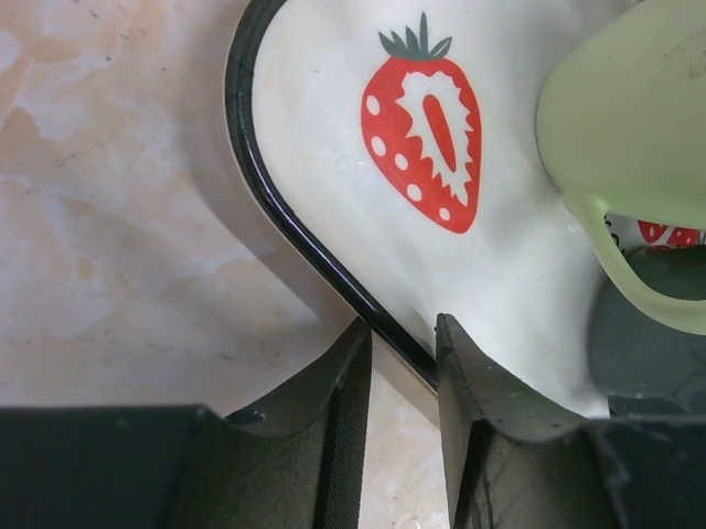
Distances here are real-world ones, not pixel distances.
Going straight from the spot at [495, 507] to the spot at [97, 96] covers twelve centimetres.
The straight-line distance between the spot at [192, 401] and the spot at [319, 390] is six centimetres.
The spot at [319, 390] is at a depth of nine centimetres.
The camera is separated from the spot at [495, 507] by six centimetres.
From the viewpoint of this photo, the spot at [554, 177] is seventeen centimetres away.
